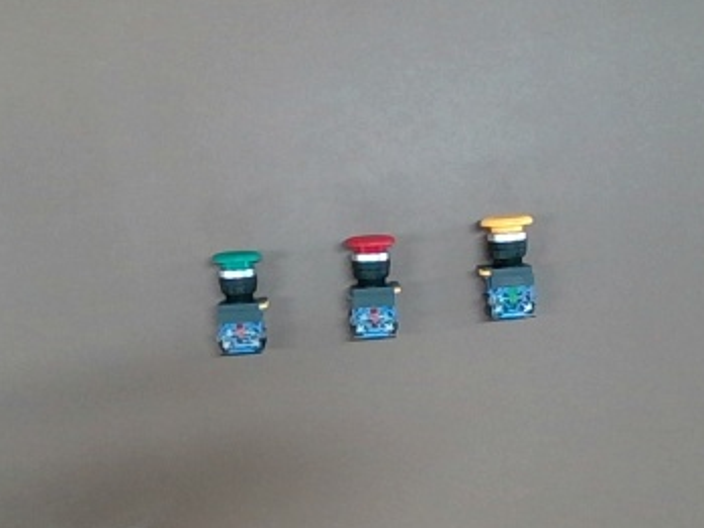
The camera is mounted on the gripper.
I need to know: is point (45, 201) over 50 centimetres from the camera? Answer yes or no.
Yes

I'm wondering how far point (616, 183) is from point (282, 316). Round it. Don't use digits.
Twenty-eight centimetres

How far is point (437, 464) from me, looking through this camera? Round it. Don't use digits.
Sixty-three centimetres

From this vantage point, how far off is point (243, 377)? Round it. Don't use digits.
Sixty-two centimetres

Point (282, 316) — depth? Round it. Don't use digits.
Sixty-two centimetres

